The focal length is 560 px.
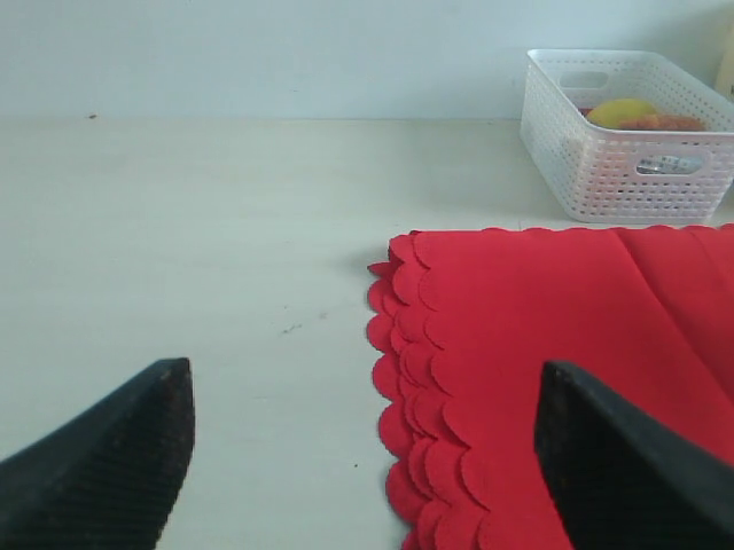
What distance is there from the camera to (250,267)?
0.420 m

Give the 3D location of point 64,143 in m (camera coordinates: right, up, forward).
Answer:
(-0.304, 0.108, 0.579)

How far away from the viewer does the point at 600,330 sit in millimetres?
367

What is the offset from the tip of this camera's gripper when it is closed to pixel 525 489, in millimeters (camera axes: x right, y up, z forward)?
(76, -84, 154)

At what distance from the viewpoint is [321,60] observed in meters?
0.615

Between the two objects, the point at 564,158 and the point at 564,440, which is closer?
the point at 564,440

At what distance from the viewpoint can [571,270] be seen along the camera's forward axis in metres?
0.413

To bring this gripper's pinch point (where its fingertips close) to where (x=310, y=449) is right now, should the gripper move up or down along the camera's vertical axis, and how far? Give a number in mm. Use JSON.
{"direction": "down", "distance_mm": 72}

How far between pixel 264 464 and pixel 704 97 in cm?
49.3

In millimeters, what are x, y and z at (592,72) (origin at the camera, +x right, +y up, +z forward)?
(246, 192, 617)

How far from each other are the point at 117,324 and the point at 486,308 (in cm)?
24.2

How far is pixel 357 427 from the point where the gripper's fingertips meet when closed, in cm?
19.6

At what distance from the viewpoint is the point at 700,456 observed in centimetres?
8.1

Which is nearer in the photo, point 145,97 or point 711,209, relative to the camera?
point 711,209

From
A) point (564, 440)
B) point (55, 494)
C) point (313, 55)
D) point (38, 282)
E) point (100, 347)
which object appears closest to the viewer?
point (55, 494)

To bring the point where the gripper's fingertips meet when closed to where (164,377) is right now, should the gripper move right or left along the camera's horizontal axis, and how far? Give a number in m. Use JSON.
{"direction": "left", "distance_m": 0.038}

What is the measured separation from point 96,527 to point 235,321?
0.965 feet

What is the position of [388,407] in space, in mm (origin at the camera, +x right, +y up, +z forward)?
(13, -88, 316)

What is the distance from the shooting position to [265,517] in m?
0.264

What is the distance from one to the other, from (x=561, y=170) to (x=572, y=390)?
1.432ft

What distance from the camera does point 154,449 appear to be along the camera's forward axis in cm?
10.0

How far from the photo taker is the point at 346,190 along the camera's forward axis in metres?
0.520

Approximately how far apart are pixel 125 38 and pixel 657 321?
0.559 m

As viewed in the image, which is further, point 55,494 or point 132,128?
point 132,128

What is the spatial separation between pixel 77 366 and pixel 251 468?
13.1cm

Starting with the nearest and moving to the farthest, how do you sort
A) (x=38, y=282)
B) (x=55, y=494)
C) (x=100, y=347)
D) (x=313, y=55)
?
(x=55, y=494)
(x=100, y=347)
(x=38, y=282)
(x=313, y=55)

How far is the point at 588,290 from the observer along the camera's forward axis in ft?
1.302
